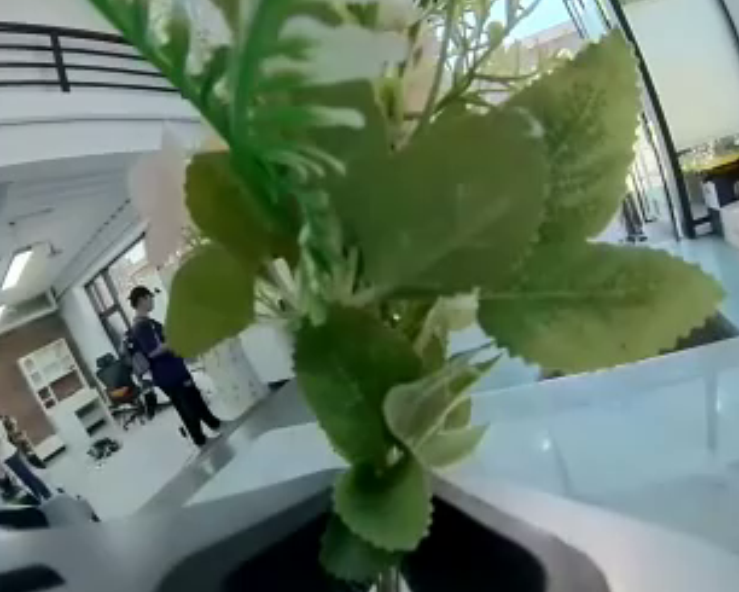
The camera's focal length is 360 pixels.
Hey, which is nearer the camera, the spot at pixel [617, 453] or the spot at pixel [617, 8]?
the spot at pixel [617, 453]
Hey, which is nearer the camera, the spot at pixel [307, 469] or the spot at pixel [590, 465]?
the spot at pixel [590, 465]
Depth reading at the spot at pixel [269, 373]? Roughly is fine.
3.7 metres
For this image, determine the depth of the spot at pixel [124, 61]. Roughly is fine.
2.8 metres
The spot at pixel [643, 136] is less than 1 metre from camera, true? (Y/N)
N
